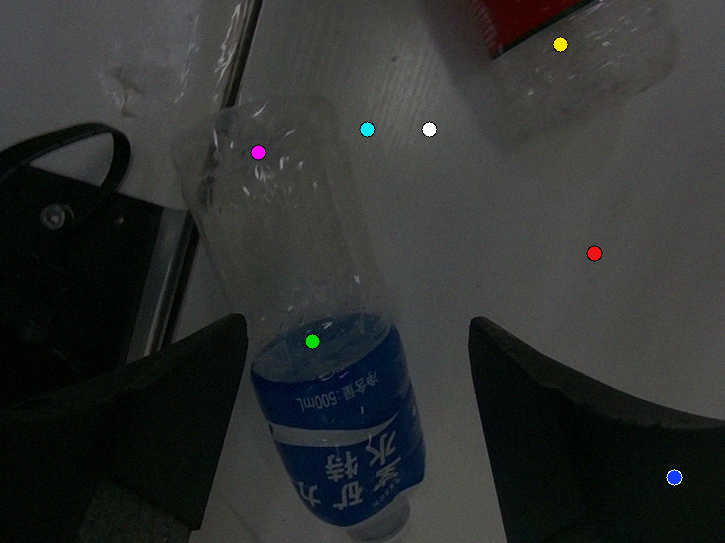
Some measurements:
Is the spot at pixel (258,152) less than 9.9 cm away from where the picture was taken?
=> no
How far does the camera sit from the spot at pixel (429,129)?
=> 20.7 cm.
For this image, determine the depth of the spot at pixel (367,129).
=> It's roughly 20.4 cm from the lens.
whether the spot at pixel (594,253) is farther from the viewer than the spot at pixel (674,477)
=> yes
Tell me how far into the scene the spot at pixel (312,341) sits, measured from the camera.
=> Estimated at 18.1 cm.
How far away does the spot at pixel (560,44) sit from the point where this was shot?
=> Close to 20.6 cm.
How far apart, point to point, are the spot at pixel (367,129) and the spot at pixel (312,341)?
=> Best guess: 9.9 cm.
